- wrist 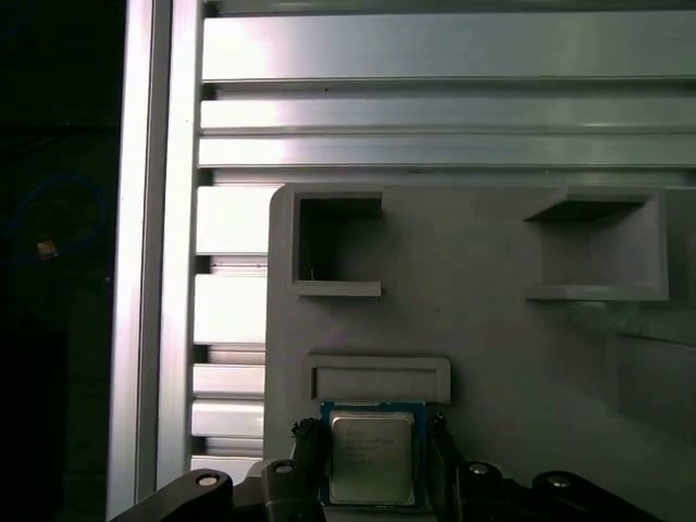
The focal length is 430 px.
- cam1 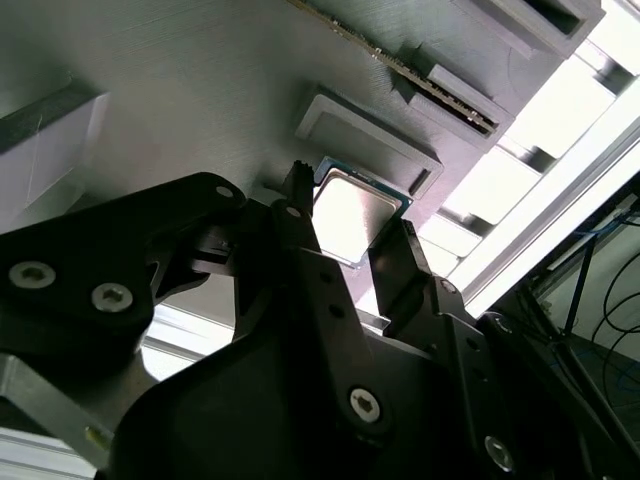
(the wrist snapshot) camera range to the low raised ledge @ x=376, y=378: 17.3 centimeters.
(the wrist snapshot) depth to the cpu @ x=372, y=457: 14.4 centimeters.
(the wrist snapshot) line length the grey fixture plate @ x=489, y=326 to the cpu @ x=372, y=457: 7.4 centimeters.
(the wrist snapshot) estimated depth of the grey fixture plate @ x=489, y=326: 18.0 centimeters.
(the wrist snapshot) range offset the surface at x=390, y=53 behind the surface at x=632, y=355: 3.3 centimeters.
